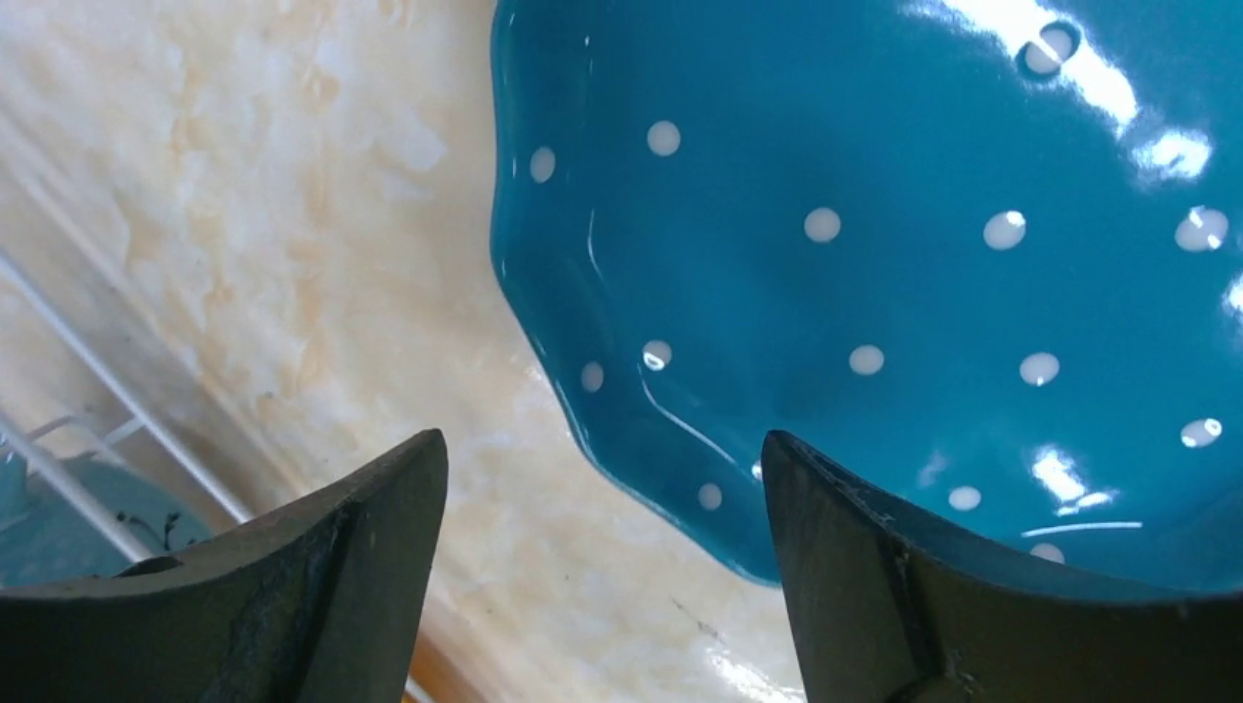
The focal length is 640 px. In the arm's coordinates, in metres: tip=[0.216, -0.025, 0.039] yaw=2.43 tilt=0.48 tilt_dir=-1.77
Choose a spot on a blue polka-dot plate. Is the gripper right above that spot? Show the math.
Blue polka-dot plate: at (869, 216)
Where the gripper would land: (612, 427)
Error right in the image: about 0.051 m
Error up in the image: about 0.054 m
Image right, in the arm's axes = (cos(yaw), sin(yaw)) = (cos(2.43), sin(2.43)) = (-0.757, 0.653)
Image up, in the arm's axes = (-sin(yaw), cos(yaw)) = (-0.653, -0.757)
Move = error right * image right + error up * image up = 0.051 * (-0.757, 0.653) + 0.054 * (-0.653, -0.757) = (-0.074, -0.008) m
Target = tip + move = (0.216, -0.025) + (-0.074, -0.008) = (0.142, -0.033) m
Distance to move = sqrt((-0.074)^2 + (-0.008)^2) = 0.074 m
Lined up (within 0.02 m)? 0.074 >= 0.02, so no
